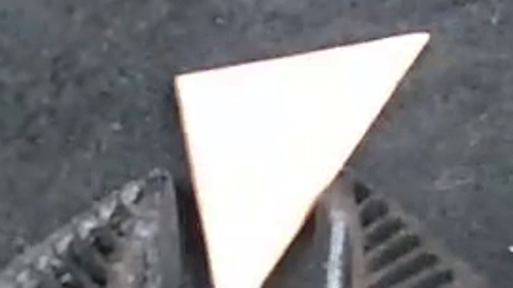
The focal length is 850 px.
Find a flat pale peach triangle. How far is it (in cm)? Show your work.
Location: (271, 131)
Opposite edges: (174, 78), (329, 184)
Span in pixels = √((329 - 174)² + (184 - 78)²) = 188 px
Physical span ≈ 2.6 cm
Depth = focal length × physical span / span in pixels = 850 × 2.6 / 188 = 11.8 cm
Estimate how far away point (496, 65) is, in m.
0.12
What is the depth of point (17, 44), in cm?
11.3
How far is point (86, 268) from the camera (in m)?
0.10
